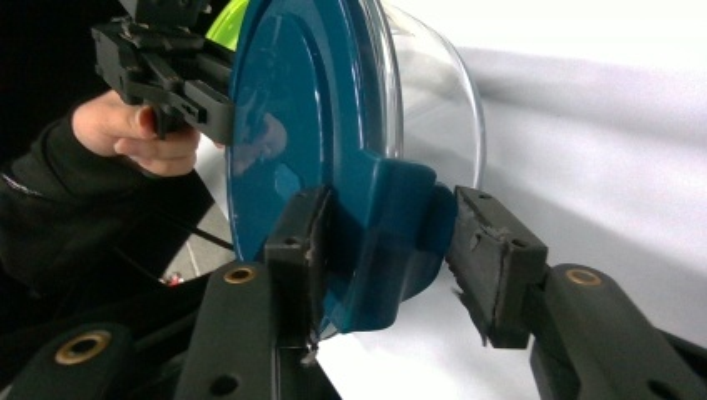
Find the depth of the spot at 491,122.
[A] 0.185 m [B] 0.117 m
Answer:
A
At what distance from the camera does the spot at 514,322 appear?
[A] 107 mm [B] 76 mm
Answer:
B
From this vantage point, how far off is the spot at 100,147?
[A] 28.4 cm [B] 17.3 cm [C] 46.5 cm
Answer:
A
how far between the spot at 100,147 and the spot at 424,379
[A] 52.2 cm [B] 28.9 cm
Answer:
B
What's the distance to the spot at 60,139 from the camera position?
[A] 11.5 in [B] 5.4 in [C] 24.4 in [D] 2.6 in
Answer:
A
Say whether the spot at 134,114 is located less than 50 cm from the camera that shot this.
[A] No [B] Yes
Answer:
B
